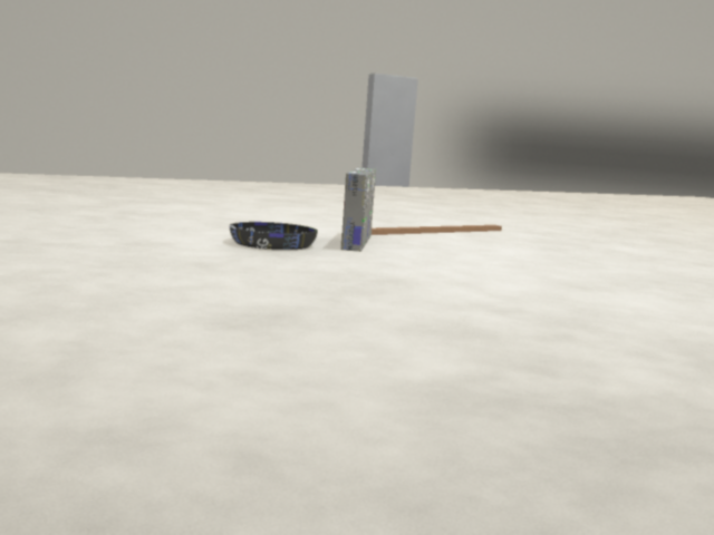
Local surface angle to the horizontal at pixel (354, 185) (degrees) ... 90
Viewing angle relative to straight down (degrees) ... 80
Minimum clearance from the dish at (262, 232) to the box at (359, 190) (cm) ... 2
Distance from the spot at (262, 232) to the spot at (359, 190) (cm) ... 9
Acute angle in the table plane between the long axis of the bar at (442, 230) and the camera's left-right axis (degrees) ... 38
